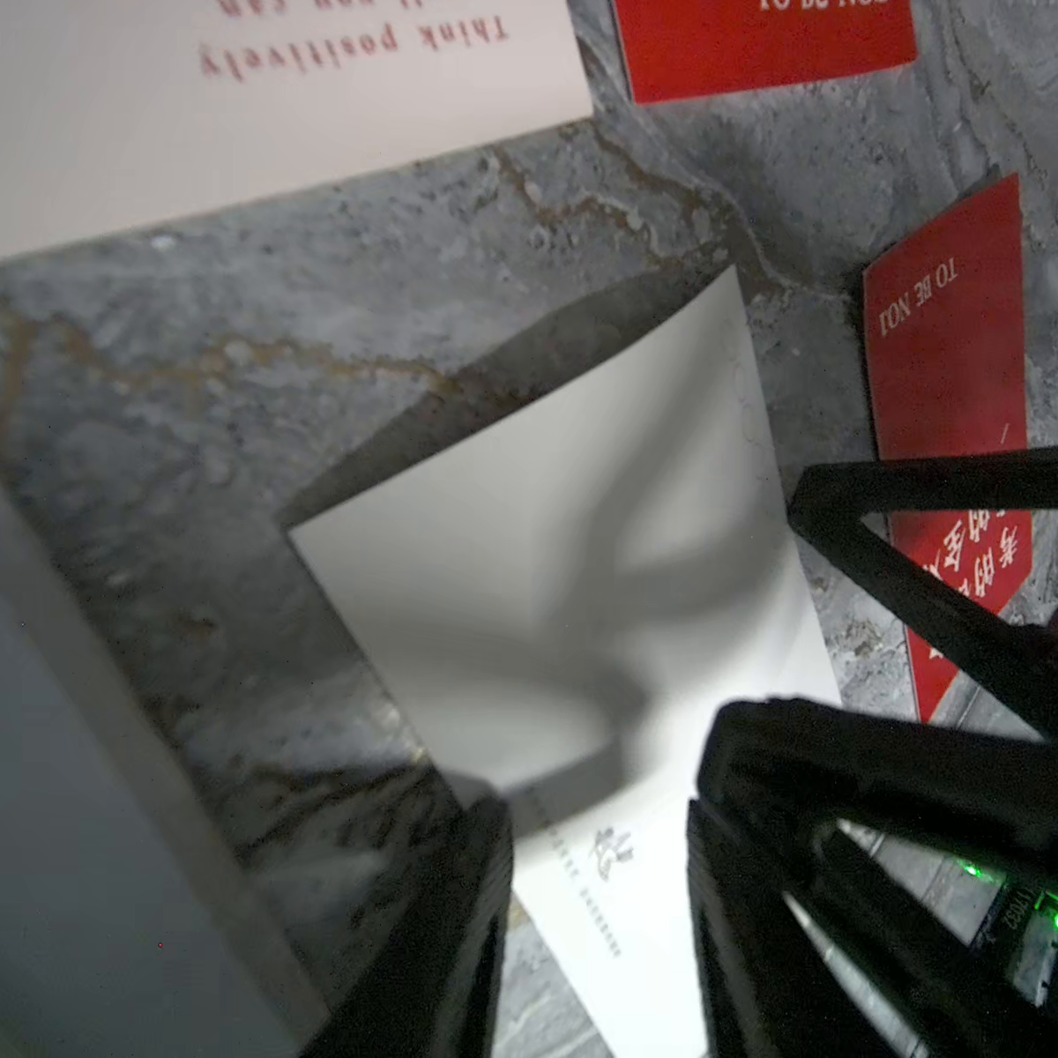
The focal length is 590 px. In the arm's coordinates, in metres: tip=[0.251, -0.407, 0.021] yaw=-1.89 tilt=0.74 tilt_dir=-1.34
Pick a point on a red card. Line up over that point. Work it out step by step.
Red card: pixel (941, 292)
Spot straight below the gripper: (561, 800)
Offset right in the image ~ 0.128 m
Offset up in the image ~ 0.097 m
Image right, in the arm's axes = (cos(yaw), sin(yaw)) = (cos(-1.89), sin(-1.89)) = (-0.314, -0.949)
Image up, in the arm's axes = (-sin(yaw), cos(yaw)) = (0.949, -0.314)
Move = offset right * image right + offset up * image up = 0.128 * (-0.314, -0.949) + 0.097 * (0.949, -0.314) = (0.052, -0.152) m
Target = tip + move = (0.251, -0.407) + (0.052, -0.152) = (0.303, -0.559) m
Distance to move = sqrt(0.052**2 + (-0.152)**2) = 0.161 m
Already lined up (within 0.02 m)? 0.161 >= 0.02, so no
